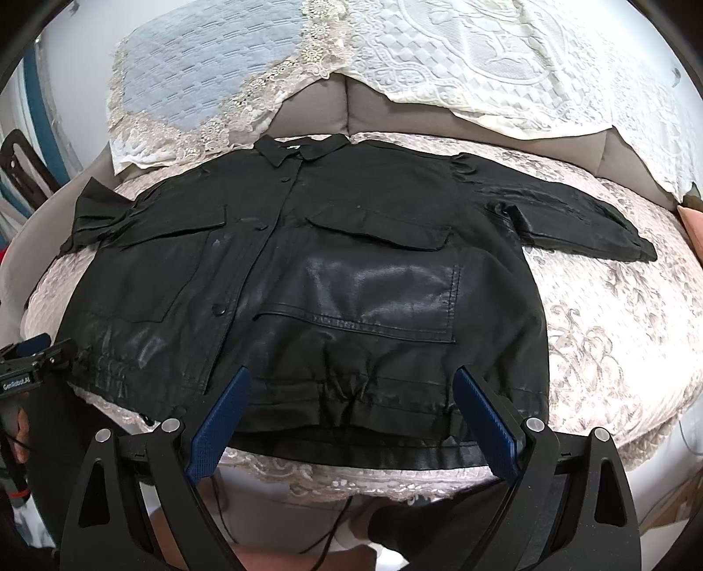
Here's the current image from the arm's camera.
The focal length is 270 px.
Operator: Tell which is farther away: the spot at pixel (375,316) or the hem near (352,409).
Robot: spot at pixel (375,316)
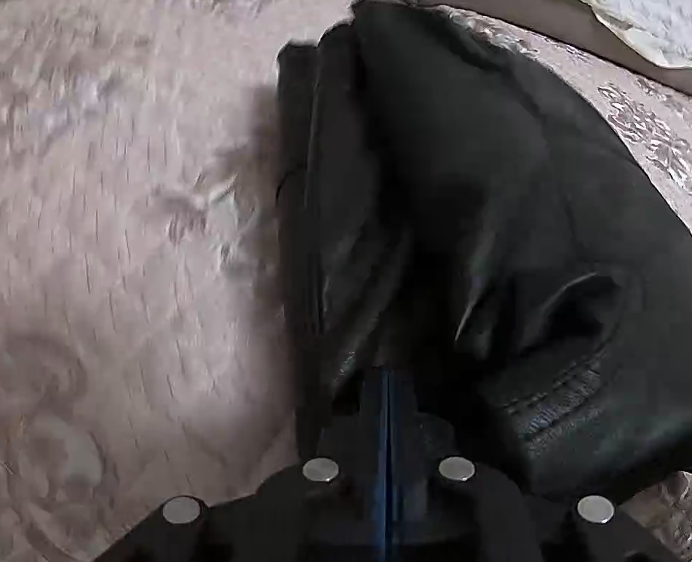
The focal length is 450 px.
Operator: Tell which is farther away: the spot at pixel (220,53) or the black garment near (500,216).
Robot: spot at pixel (220,53)
